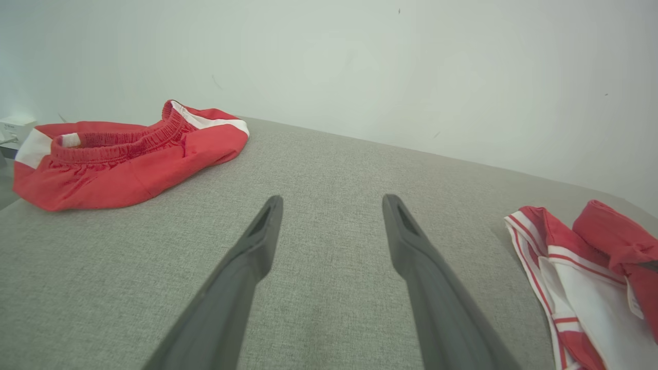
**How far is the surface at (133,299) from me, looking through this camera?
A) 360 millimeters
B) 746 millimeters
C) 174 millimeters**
C

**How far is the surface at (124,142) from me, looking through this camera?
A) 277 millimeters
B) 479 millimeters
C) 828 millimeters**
A

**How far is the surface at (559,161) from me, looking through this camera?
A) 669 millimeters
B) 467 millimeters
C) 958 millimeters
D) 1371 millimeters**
A

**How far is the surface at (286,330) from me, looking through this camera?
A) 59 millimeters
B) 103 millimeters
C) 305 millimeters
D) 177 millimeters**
D

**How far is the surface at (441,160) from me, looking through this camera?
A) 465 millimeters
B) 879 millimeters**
A

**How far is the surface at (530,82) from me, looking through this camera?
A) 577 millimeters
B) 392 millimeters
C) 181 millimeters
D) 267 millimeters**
A

